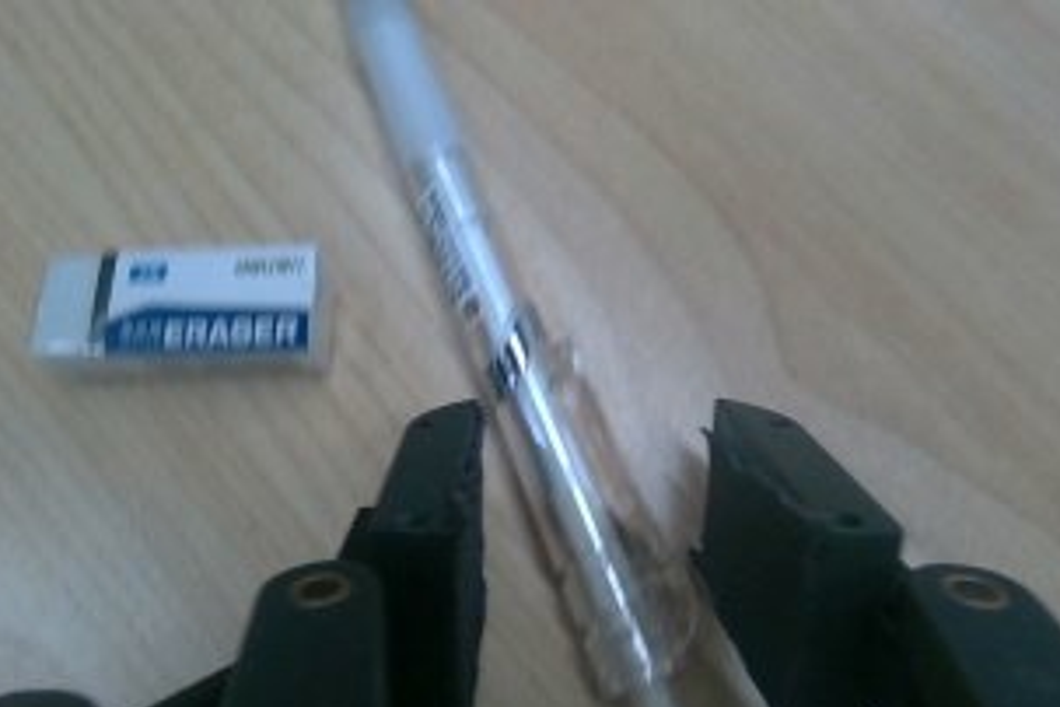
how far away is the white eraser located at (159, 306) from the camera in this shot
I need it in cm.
11.4 centimeters
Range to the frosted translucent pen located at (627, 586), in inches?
4.3 inches
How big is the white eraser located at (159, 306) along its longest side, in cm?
4.4 centimeters
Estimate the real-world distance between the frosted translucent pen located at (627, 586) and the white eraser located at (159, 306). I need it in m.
0.081 meters
